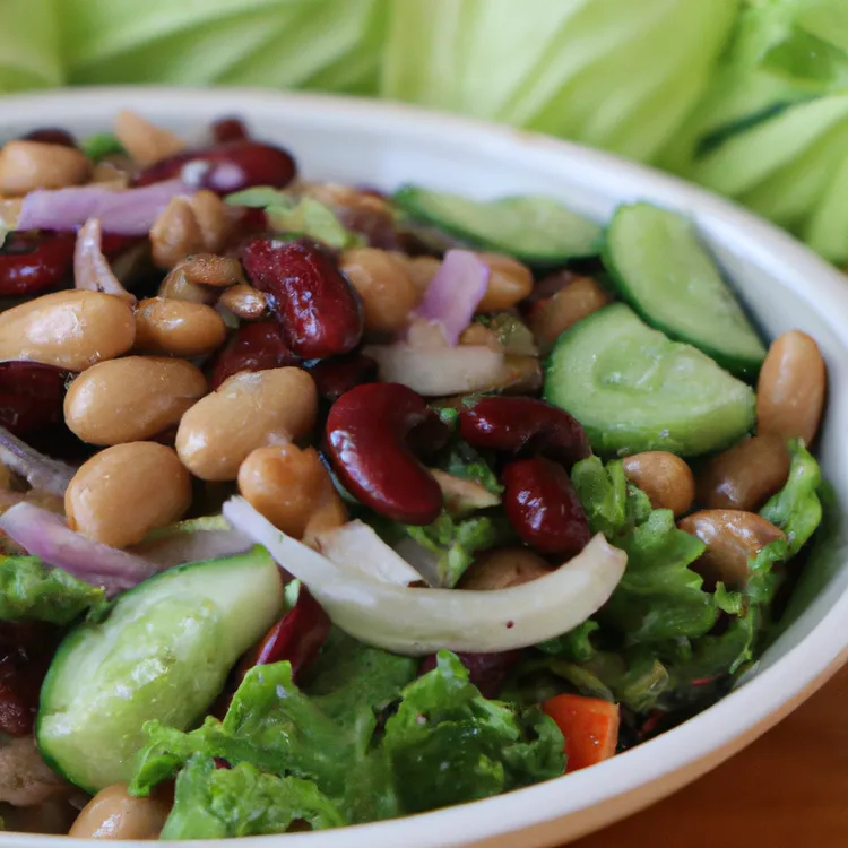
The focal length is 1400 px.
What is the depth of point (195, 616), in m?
0.151
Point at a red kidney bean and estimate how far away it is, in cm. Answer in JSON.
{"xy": [227, 166], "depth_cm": 21.3}
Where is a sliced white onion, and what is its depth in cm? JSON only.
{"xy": [444, 606], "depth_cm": 15.5}
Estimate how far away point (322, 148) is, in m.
0.243
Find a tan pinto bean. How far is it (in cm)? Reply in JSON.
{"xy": [131, 398], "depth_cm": 16.6}
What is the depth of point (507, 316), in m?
0.197
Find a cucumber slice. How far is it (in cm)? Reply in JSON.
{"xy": [152, 664], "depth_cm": 14.8}
